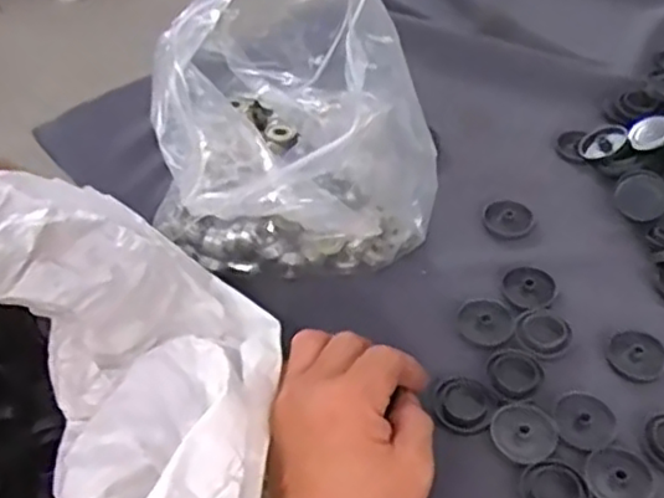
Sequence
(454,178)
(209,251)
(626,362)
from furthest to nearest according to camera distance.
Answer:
1. (454,178)
2. (209,251)
3. (626,362)

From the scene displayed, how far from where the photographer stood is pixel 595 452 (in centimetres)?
40.3

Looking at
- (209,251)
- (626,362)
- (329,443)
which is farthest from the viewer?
(209,251)

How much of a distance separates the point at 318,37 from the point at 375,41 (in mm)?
59

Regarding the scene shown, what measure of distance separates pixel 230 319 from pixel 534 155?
0.268m

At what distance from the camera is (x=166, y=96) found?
0.433 m

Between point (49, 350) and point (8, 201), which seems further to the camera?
point (49, 350)

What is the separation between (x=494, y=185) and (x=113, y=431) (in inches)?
12.29

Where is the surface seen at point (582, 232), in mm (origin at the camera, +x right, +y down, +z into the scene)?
(167, -11, 512)

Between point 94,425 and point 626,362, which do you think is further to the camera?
point 626,362

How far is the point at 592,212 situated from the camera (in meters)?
0.523

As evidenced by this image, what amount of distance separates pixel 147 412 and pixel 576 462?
0.717 feet

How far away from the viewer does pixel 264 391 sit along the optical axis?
0.395 metres

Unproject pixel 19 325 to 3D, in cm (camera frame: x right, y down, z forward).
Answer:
(-19.0, 4.6, 47.0)

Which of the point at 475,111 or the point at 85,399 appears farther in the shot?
the point at 475,111

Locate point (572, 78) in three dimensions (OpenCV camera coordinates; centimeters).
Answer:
(19.6, -13.8, 61.9)

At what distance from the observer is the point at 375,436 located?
36.2cm

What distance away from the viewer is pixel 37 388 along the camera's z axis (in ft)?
1.530

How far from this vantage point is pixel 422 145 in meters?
0.475

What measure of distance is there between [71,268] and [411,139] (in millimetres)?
215

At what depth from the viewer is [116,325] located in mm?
398

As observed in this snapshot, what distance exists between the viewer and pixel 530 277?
0.482 m

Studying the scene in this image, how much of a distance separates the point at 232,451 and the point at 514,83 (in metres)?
0.394
